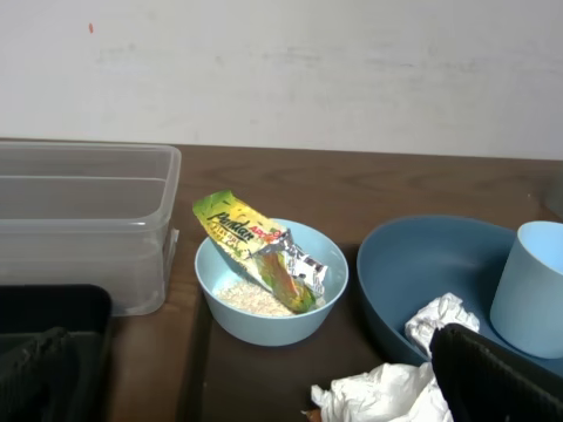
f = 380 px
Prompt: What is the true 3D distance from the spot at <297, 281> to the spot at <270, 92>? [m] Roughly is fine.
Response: 0.38 m.

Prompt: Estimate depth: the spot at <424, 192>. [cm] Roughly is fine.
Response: 53 cm.

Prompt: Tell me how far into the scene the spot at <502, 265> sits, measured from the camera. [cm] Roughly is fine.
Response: 36 cm.

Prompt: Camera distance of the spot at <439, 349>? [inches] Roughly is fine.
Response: 4 in.

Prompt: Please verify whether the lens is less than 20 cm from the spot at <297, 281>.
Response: No.

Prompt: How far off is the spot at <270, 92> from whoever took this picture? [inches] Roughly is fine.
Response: 22 in.

